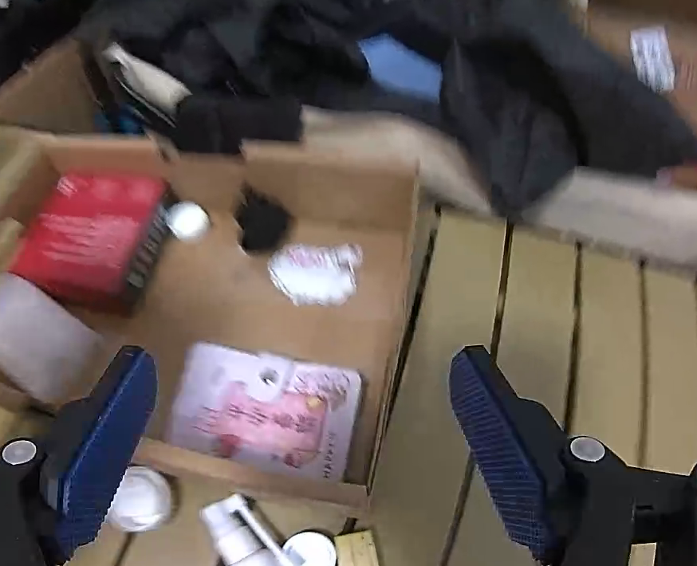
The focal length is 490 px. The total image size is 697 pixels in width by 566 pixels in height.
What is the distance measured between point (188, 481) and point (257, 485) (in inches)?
3.45

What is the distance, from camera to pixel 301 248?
0.353 m

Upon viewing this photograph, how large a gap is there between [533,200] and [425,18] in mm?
313

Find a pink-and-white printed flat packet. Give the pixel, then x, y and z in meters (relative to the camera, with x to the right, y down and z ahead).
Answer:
(269, 411), at (-0.043, 0.073, 0.269)

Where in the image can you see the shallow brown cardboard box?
[396, 320]

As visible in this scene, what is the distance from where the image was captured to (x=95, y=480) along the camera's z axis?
0.075 metres

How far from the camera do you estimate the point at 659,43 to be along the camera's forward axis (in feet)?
1.198

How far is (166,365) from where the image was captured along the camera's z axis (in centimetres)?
30.5

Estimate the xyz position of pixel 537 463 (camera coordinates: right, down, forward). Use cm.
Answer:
(3.3, 3.2, 7.7)

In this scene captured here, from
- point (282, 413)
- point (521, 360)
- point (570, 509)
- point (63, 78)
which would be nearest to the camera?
point (570, 509)

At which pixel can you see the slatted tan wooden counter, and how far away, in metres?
(671, 359), 0.298 metres

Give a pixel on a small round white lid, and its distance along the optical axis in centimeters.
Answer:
(309,556), 23.5 centimeters

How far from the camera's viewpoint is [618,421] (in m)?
0.279

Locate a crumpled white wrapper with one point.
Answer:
(316, 272)

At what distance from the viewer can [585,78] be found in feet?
0.924

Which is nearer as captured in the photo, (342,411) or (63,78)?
(342,411)

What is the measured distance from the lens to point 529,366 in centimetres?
30.4

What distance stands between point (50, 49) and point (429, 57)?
1.738 ft

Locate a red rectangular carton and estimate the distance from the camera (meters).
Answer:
(89,232), 0.320 meters

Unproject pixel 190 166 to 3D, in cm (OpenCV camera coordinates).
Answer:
(-11.6, -8.4, 33.9)

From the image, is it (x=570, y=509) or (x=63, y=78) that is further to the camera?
(x=63, y=78)

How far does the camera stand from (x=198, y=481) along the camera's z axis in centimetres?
26.6

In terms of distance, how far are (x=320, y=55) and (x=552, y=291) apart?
1.051ft
